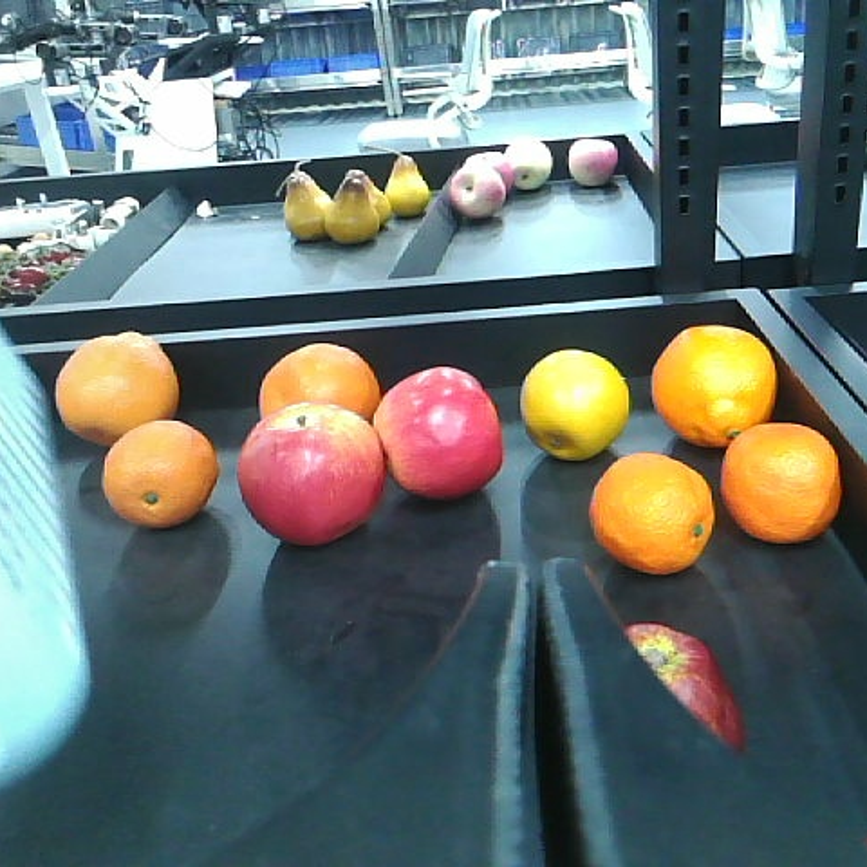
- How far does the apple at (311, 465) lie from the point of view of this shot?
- I'd say 57.7 centimetres.
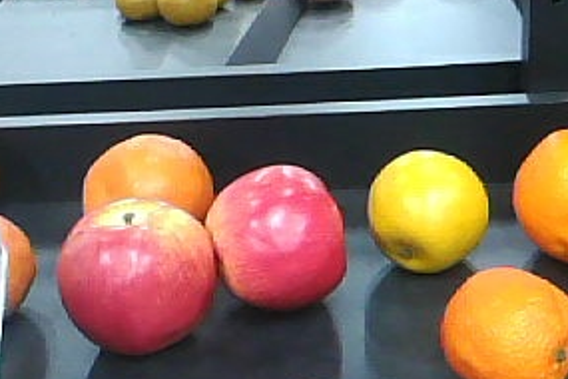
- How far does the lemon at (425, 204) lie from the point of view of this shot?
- I'd say 65.0 centimetres.
